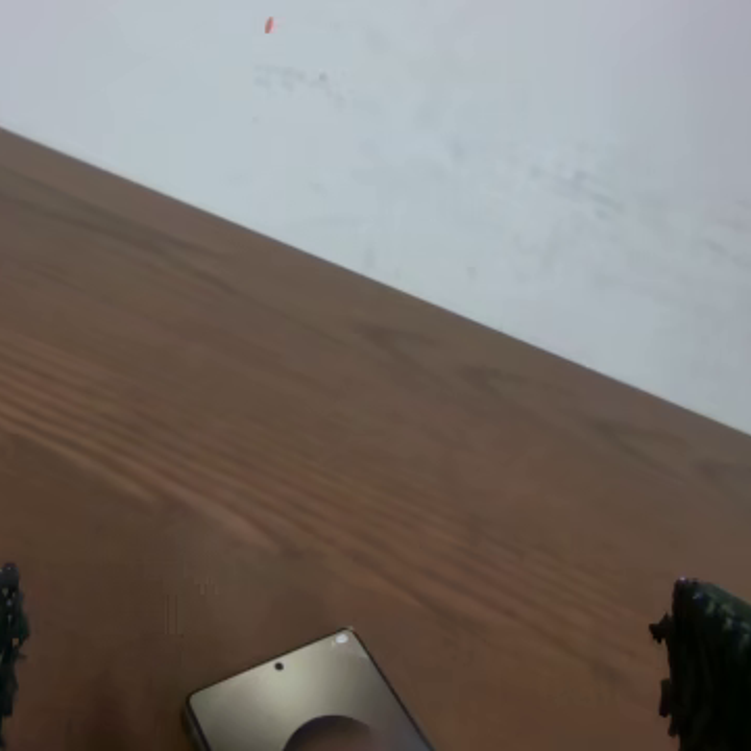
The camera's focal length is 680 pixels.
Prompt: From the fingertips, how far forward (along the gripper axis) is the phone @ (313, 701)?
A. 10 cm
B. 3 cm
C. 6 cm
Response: A

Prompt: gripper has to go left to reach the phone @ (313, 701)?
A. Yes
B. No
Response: A

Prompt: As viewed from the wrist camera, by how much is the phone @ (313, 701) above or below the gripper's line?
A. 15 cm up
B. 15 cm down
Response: B

